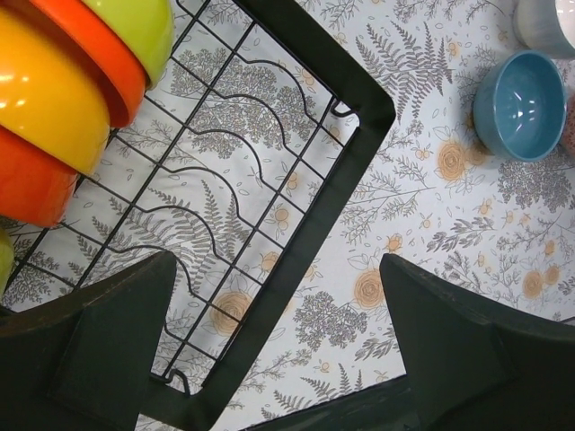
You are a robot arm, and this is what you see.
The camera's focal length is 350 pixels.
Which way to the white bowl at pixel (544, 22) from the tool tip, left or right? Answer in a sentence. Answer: To center on the white bowl at pixel (544, 22), the arm must translate right.
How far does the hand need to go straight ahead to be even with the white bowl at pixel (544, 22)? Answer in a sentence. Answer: Moving straight along its axis, the tool tip reaches the level of the white bowl at pixel (544, 22) after 30.9 centimetres.
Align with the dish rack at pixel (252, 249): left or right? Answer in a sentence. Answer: Relative to my fingers, the dish rack at pixel (252, 249) is on my left.
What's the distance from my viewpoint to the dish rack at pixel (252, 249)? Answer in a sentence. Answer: The estimated depth of the dish rack at pixel (252, 249) from the camera is 31.7 centimetres.
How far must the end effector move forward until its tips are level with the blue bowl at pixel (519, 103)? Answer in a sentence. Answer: The remaining forward travel before the fingers are even with the blue bowl at pixel (519, 103) is 28.3 centimetres.
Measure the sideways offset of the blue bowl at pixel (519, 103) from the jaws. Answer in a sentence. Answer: The left-right offset of the blue bowl at pixel (519, 103) with respect to the end effector is 27.9 centimetres to the right.
